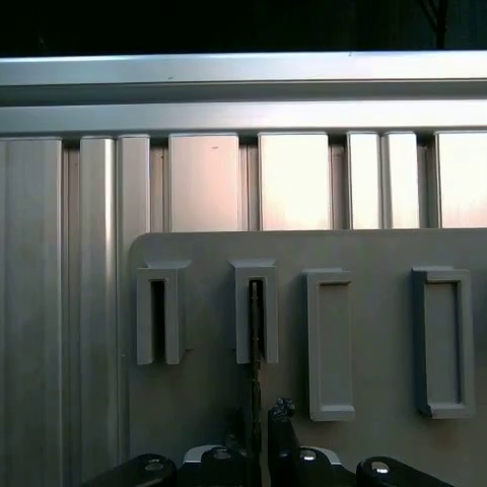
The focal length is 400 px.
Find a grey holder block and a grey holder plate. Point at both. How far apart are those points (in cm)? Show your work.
Grey holder block: pixel (443, 340), depth ≈ 16.0 cm
Grey holder plate: pixel (399, 365), depth ≈ 16.8 cm
Gap in the image plane ≈ 1.9 cm
Depth gap = 16.8 − 16.0 = 0.8 cm
Total distance = √(gap in the image plane² + depth gap²) = √(1.9² + 0.8²) = 2.1 cm
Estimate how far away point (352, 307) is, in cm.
16.8
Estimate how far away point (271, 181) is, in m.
0.176
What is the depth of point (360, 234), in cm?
17.0
